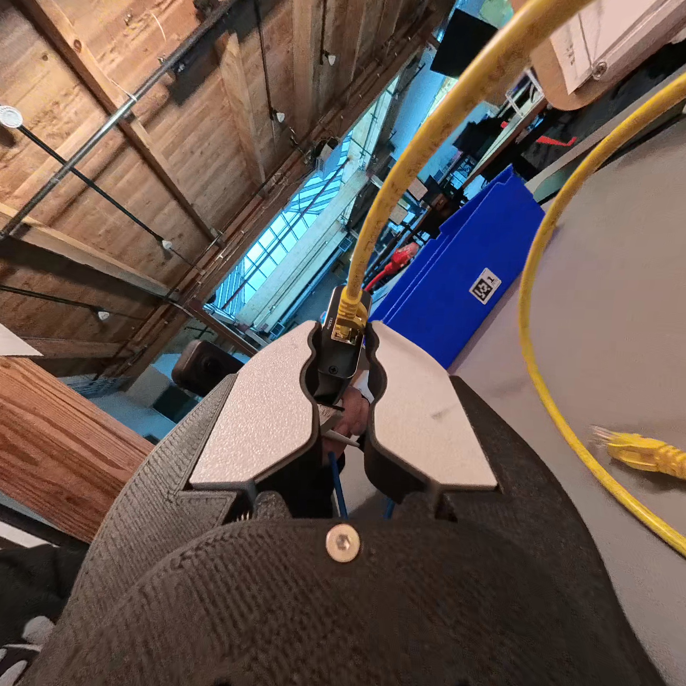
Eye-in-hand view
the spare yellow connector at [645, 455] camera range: 13.4 cm
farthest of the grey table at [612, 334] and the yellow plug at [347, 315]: The grey table
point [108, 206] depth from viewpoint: 307.1 cm
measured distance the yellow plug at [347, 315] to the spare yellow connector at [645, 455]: 15.4 cm
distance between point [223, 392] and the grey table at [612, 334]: 25.8 cm
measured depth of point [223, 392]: 8.7 cm
